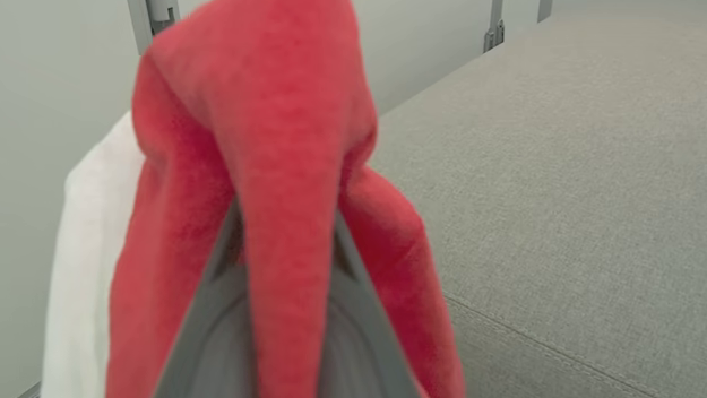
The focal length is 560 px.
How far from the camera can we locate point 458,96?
76.6cm

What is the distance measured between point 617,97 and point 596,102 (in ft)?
0.096

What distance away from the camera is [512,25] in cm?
159.5

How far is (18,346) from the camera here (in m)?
0.676

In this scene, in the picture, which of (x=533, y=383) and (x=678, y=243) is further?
(x=678, y=243)

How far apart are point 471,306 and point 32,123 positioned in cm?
51.8

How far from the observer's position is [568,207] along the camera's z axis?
52.2cm

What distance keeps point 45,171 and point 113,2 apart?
22.5cm

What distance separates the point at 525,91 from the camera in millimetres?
746

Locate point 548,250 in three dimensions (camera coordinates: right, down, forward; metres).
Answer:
(0.161, 0.042, 0.481)

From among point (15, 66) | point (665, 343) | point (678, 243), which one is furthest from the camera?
point (15, 66)

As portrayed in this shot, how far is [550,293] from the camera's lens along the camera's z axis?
17.81 inches

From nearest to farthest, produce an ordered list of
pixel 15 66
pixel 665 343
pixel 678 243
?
pixel 665 343
pixel 678 243
pixel 15 66

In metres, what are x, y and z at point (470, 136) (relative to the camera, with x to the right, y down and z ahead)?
(0.133, -0.073, 0.646)

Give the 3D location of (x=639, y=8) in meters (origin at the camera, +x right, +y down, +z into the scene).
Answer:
(0.573, -0.384, 1.127)

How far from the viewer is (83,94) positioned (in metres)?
0.644

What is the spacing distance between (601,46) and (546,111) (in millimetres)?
274

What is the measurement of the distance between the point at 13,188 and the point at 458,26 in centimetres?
112.8

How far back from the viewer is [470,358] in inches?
17.95

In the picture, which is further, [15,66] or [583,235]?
[15,66]

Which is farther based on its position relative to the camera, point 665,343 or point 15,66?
point 15,66

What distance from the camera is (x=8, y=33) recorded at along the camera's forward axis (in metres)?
0.547

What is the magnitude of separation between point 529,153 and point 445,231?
15.4cm
